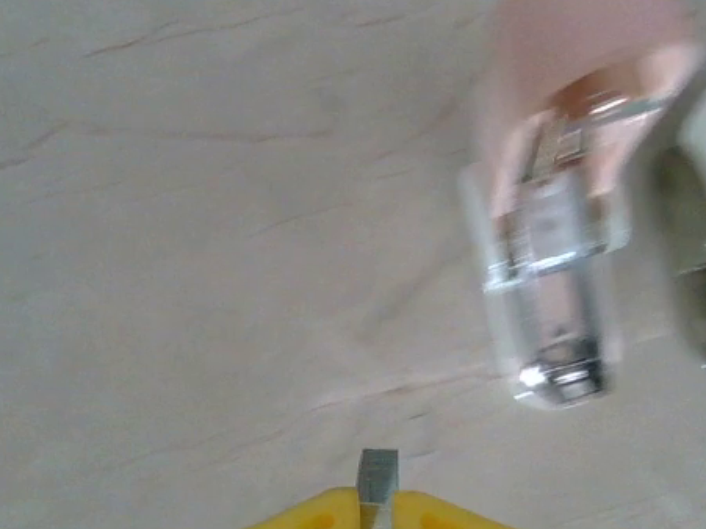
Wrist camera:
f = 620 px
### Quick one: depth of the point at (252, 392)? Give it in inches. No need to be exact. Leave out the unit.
6

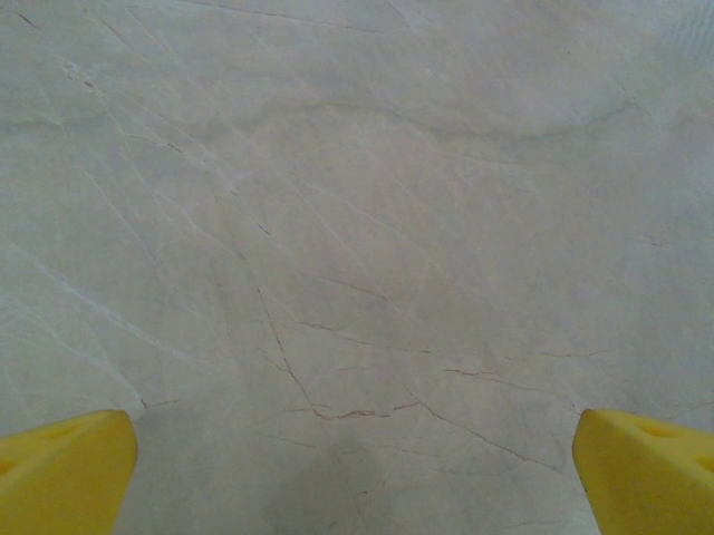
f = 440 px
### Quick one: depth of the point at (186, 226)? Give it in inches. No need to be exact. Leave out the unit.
5

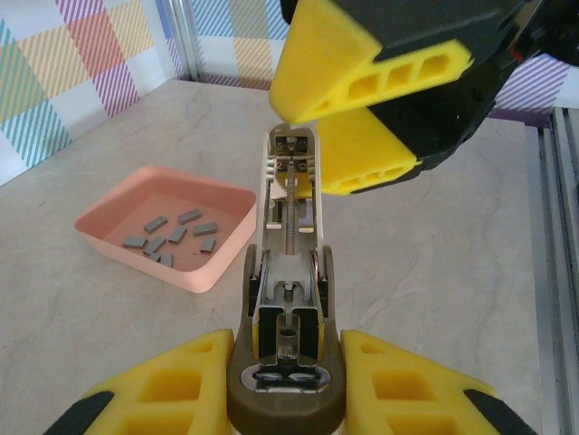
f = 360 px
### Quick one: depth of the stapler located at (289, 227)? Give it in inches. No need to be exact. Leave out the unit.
5

